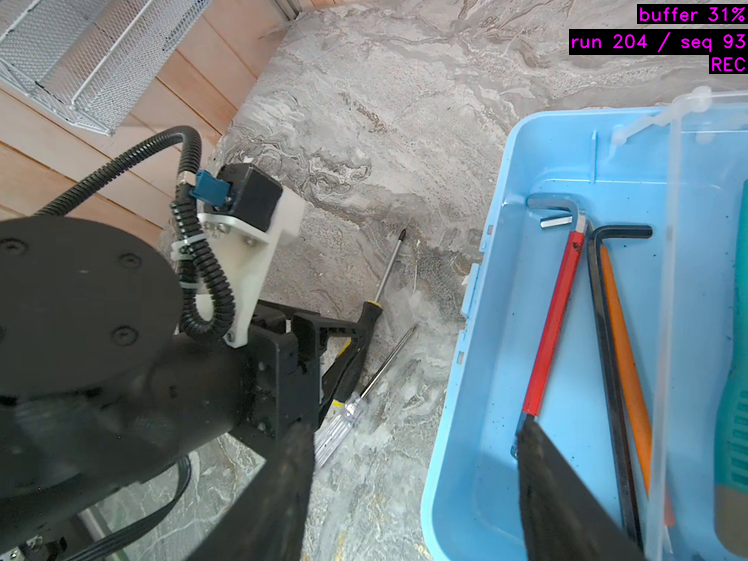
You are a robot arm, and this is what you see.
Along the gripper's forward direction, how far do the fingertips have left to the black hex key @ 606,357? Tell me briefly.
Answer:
Estimated 4.5 in.
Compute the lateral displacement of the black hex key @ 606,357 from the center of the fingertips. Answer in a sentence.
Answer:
My estimate is 5.2 in right.
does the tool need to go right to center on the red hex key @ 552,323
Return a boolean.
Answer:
True
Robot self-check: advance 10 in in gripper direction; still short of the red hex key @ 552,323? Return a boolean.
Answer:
False
